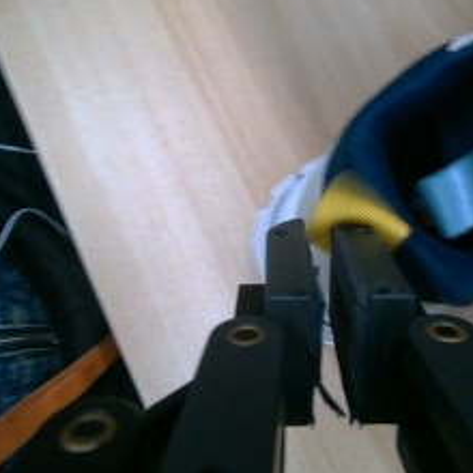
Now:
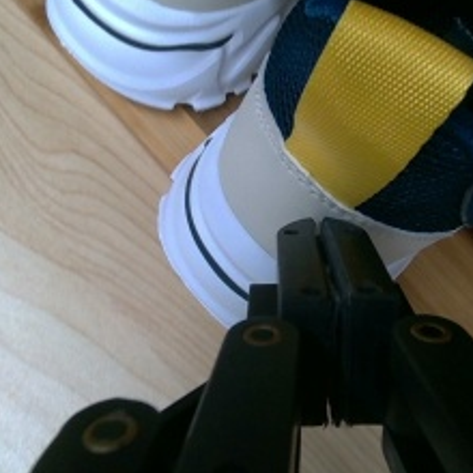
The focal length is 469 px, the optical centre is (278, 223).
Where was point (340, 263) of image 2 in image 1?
on the gripper
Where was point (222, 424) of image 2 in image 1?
on the gripper
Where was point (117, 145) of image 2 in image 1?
out of view
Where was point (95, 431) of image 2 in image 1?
on the gripper
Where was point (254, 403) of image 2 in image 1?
on the gripper
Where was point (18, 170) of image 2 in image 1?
out of view
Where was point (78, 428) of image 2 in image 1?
on the gripper
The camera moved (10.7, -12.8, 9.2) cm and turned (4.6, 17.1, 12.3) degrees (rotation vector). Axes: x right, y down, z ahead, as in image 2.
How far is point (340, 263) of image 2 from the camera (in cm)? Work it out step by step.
Same point in image 1: it moves with the camera, so can't triangulate
Depth: about 8.5 cm
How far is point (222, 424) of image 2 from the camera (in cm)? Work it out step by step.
Same point in image 1: it moves with the camera, so can't triangulate
Depth: about 5.2 cm
